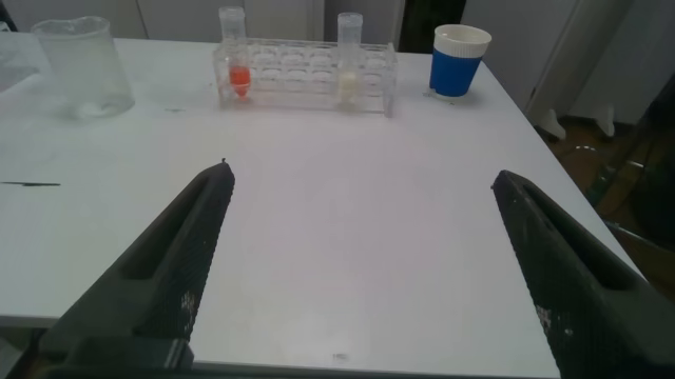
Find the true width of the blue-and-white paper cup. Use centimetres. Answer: around 6.4 centimeters
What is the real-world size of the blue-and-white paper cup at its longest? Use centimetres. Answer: around 10.2 centimeters
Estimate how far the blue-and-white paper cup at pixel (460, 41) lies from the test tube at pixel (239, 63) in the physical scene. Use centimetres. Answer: around 29.9 centimeters
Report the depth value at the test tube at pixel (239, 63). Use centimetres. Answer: around 46.3 centimeters
